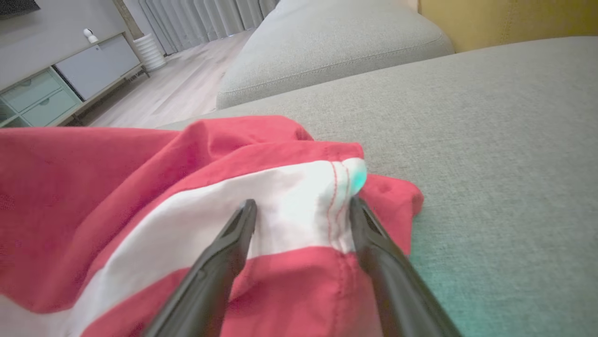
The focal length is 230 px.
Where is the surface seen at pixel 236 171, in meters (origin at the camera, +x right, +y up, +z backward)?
(-0.030, 0.008, -0.110)

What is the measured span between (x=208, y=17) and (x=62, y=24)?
1626 millimetres

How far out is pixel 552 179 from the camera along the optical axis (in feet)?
0.428

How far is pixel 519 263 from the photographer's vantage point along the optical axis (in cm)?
10.7

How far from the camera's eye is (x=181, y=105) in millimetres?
1583

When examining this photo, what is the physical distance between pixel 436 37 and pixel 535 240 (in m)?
0.509

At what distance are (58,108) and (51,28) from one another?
98.5 cm

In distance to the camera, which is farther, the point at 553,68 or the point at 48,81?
the point at 48,81

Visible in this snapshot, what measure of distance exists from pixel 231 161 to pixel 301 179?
0.116ft

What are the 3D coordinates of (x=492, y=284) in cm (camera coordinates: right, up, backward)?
(9.0, -4.5, -10.5)

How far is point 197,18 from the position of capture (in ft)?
10.041

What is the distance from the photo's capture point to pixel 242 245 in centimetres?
8.7

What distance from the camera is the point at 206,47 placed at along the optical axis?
2.988 meters

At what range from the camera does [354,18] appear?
0.574 meters

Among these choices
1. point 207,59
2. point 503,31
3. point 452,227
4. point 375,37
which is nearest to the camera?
point 452,227

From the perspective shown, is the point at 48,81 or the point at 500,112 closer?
the point at 500,112

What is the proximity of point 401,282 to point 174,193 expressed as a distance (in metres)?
0.103

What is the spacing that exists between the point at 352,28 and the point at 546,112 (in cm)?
47.3

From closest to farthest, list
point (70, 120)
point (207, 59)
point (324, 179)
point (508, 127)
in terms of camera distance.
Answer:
1. point (324, 179)
2. point (508, 127)
3. point (70, 120)
4. point (207, 59)

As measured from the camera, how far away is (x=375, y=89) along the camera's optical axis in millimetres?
260

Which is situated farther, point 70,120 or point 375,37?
point 70,120

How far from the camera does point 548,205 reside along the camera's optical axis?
12.1 centimetres

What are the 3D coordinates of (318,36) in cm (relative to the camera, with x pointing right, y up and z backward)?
(4.5, 35.5, -53.8)
